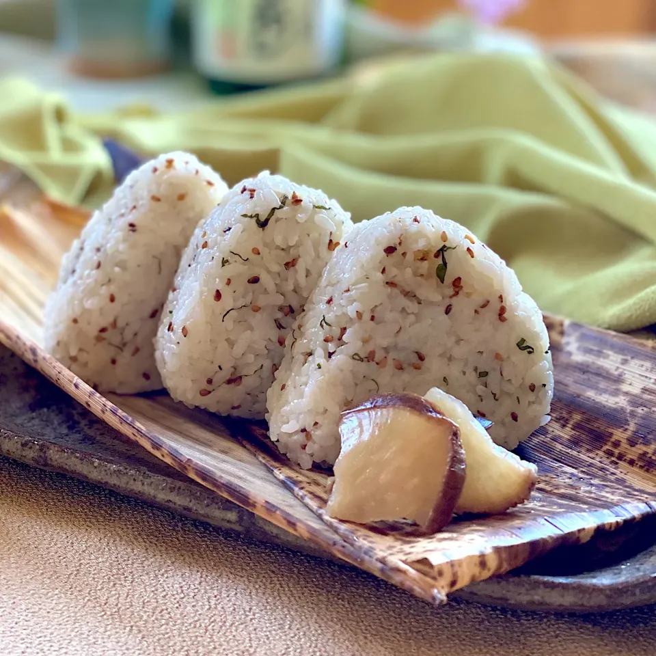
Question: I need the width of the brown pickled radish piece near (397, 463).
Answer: 3.2 centimetres

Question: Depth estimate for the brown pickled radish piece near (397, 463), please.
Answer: 30.7 centimetres

